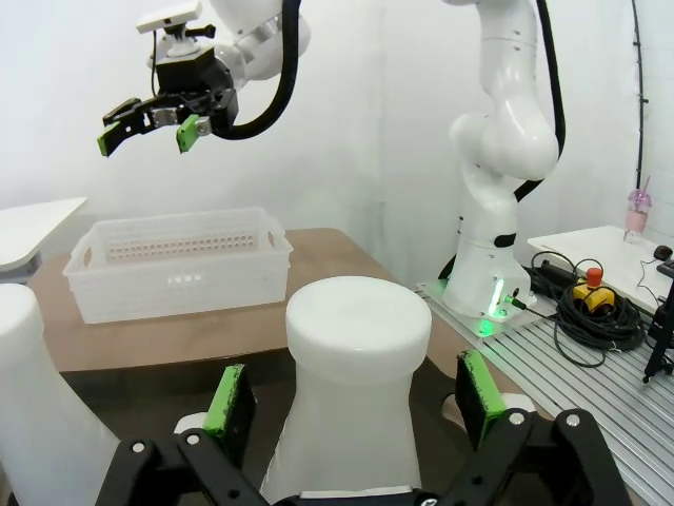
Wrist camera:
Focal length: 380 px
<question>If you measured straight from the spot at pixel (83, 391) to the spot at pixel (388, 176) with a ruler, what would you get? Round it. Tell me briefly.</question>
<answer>Straight line: 149 centimetres.</answer>
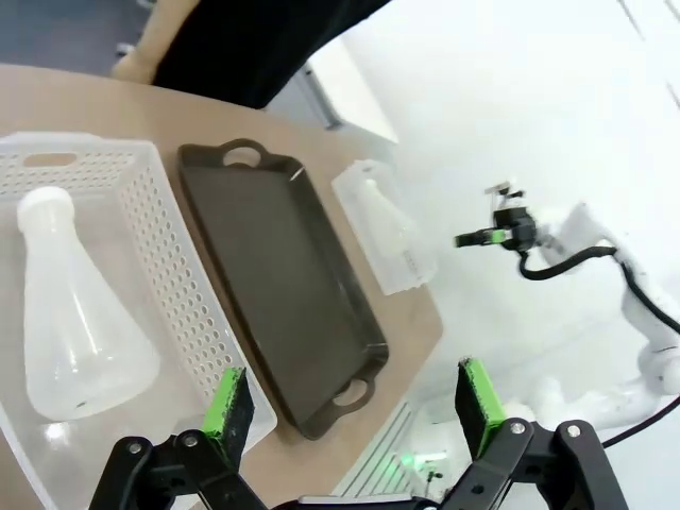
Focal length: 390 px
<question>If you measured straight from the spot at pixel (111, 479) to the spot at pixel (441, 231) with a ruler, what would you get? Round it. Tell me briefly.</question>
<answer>Straight line: 160 centimetres.</answer>
